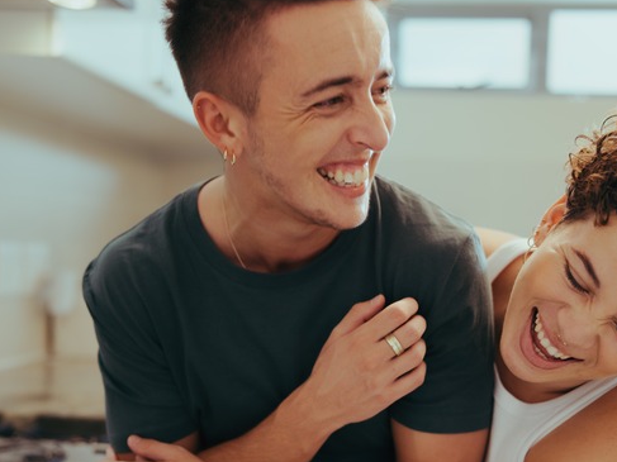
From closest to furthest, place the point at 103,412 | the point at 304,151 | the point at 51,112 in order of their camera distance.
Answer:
1. the point at 304,151
2. the point at 103,412
3. the point at 51,112

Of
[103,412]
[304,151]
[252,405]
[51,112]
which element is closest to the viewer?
[304,151]

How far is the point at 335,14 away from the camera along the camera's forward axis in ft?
3.39

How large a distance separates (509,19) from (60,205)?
5.31 feet

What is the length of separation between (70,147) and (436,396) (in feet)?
5.41

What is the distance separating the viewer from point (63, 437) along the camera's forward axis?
173 cm

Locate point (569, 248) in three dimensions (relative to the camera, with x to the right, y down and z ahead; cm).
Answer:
(33, 2, 109)

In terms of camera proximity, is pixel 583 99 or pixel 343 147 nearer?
pixel 343 147

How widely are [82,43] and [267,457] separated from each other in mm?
810

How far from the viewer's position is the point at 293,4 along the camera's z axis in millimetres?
1043

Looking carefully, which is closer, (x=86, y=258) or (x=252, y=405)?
(x=252, y=405)

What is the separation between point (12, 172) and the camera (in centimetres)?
221

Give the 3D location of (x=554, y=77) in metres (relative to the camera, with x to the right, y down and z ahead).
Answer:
(0.84, -0.52, 2.95)

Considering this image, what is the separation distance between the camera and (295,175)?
3.47 feet

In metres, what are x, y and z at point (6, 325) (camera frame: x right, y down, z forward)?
(-0.77, 0.24, 2.29)

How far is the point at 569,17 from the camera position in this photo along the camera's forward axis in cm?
296

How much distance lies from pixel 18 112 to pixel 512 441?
1.56 m

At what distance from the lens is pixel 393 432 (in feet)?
3.97

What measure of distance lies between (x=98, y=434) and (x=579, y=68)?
2.01 metres

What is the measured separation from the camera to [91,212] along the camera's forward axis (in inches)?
104

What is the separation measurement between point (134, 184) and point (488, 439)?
6.33 feet

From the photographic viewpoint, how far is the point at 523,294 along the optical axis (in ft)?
3.71

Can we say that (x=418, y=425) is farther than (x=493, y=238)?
No
